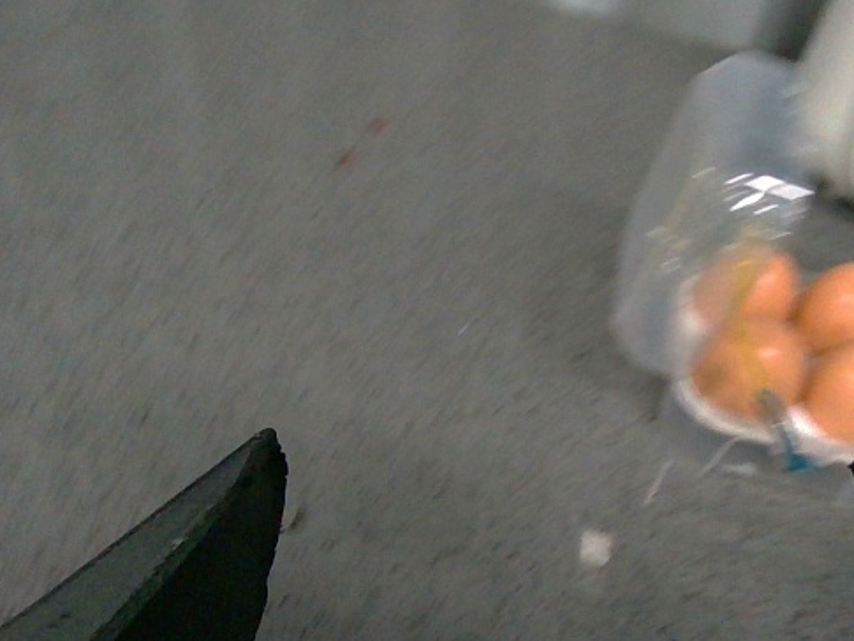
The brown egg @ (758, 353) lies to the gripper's right.
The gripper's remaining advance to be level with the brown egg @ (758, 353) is 136 mm.
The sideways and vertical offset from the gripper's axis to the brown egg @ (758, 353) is 83 mm to the right and 74 mm down.
